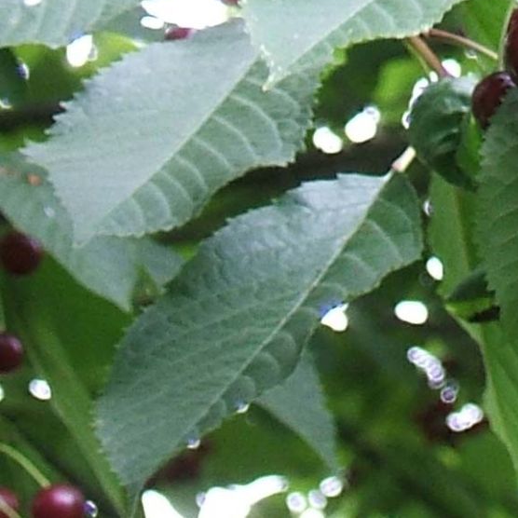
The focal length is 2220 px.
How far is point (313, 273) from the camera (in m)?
0.633
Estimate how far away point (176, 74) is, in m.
0.615
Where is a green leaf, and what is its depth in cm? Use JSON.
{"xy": [249, 312], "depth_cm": 61.4}
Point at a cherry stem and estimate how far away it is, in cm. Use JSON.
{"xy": [461, 42], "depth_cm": 71.1}
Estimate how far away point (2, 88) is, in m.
0.845
